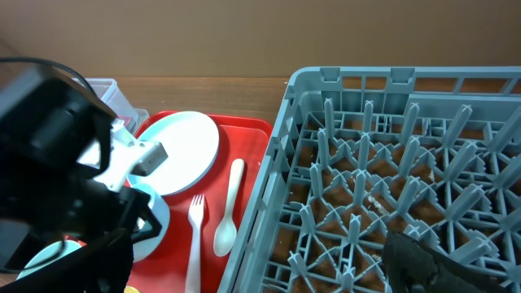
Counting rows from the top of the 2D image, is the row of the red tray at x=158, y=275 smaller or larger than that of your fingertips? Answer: larger
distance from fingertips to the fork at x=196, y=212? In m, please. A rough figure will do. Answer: 0.33 meters
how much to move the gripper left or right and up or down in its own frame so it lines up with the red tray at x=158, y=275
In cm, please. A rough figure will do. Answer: left 14 centimeters, down 25 centimeters
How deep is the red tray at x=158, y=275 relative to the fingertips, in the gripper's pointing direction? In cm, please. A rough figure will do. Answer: 19 centimeters
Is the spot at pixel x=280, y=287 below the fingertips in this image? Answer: yes
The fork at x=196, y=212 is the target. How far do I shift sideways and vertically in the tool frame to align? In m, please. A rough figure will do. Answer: left 0.10 meters, down 0.19 meters
